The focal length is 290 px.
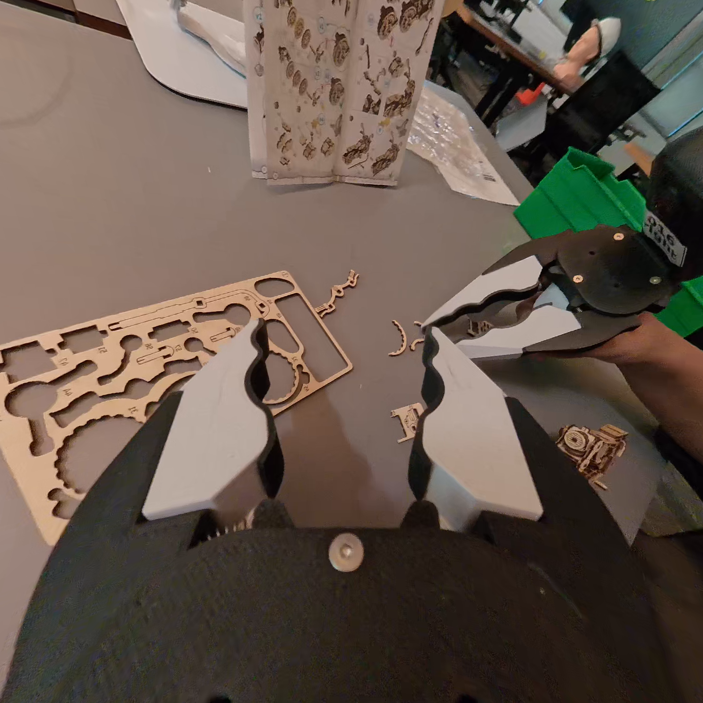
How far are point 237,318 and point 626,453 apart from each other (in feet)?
1.38

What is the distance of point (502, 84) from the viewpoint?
2332 mm

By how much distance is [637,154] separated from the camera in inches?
48.72

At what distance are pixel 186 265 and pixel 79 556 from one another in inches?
6.94

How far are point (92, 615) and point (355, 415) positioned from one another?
158 mm

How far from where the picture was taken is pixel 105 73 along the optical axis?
23.2 centimetres

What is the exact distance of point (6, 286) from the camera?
5.65 inches

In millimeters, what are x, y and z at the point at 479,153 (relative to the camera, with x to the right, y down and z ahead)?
(237, -366, 545)

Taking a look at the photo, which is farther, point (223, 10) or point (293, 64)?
point (223, 10)

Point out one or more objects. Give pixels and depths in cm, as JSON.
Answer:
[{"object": "folded instruction sheet", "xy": [334, 87], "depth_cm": 24.7}, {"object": "punched-out wooden sheet", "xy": [171, 361], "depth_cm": 16.1}, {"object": "small square plate", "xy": [409, 420], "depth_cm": 21.2}, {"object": "green bin", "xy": [582, 201], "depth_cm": 40.8}, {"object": "partly built wooden model", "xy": [591, 452], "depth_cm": 21.8}]

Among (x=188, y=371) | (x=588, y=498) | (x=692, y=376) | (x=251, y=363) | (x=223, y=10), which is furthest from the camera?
(x=223, y=10)

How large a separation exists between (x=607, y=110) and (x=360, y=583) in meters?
3.48

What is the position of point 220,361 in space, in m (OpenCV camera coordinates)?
(-0.046, 0.004, 0.103)

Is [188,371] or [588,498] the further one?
[188,371]

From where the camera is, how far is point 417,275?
0.30m

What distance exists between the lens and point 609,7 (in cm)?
371.0

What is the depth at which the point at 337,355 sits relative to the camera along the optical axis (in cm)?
21.3

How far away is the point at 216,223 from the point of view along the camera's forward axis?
0.709 feet
